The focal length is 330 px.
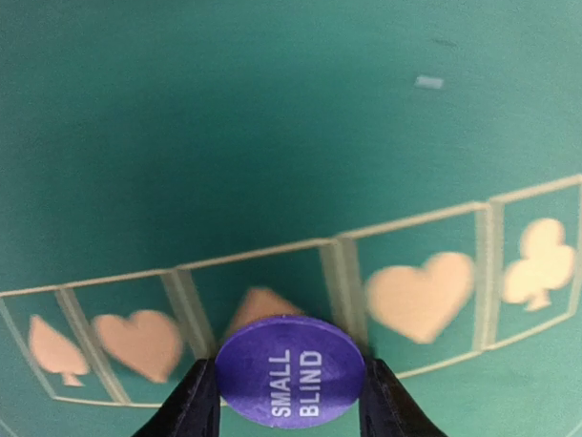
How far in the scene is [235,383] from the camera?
90 millimetres

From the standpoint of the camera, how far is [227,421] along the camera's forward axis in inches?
4.07

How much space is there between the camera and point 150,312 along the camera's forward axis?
9.0cm

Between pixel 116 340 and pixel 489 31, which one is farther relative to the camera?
pixel 116 340

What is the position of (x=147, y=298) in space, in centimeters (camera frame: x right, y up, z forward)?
(-4.3, -2.4, 8.9)

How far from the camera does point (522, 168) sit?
0.250ft

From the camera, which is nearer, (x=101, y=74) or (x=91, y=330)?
(x=101, y=74)

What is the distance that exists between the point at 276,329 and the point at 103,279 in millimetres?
55

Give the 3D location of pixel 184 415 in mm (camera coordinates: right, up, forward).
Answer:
(-24, -45, 63)

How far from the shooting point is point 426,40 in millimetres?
68

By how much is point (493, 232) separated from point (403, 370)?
0.172ft

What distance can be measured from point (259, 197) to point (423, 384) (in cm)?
8.5

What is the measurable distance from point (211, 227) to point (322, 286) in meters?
0.03

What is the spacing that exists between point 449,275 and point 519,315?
3.7 cm

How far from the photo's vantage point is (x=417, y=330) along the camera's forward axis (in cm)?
9.1

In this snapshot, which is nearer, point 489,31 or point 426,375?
point 489,31

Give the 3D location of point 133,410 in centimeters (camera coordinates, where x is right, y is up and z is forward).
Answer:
(-6.3, -7.7, 10.4)

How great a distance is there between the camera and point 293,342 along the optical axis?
0.09 metres

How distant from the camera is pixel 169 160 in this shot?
0.08 meters

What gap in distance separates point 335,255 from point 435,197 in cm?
3.1

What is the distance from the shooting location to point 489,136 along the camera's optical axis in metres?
0.07
